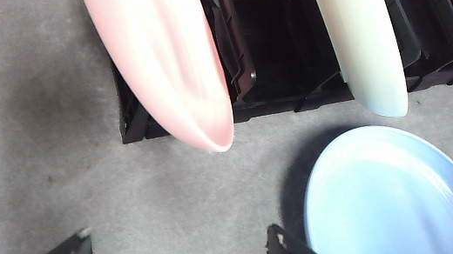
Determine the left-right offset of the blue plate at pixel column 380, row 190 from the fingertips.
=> The arm's lateral step to align the jaws with the blue plate at pixel column 380, row 190 is 18.0cm to the right.
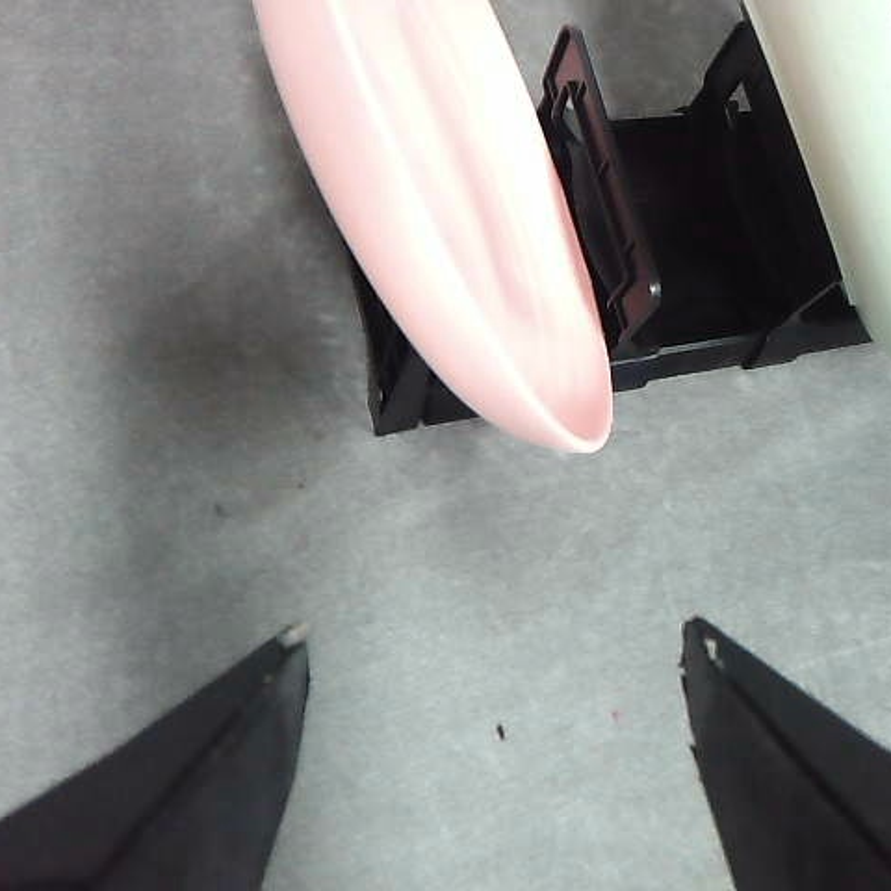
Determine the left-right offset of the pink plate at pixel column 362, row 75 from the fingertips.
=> The arm's lateral step to align the jaws with the pink plate at pixel column 362, row 75 is 2.6cm to the left.
